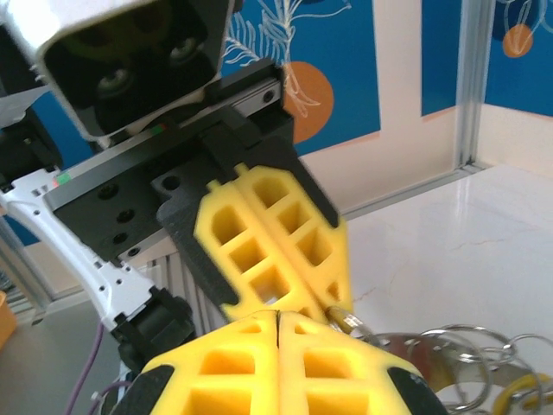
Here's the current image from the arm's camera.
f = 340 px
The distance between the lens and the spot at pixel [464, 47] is 73 cm.
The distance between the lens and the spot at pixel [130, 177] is 11 cm.
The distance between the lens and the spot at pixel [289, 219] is 12 cm.
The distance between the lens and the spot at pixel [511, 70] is 69 cm.
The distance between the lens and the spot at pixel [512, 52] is 68 cm.
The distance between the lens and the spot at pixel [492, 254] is 55 cm.
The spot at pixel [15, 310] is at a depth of 67 cm.
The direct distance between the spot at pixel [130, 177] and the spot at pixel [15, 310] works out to 76 cm.
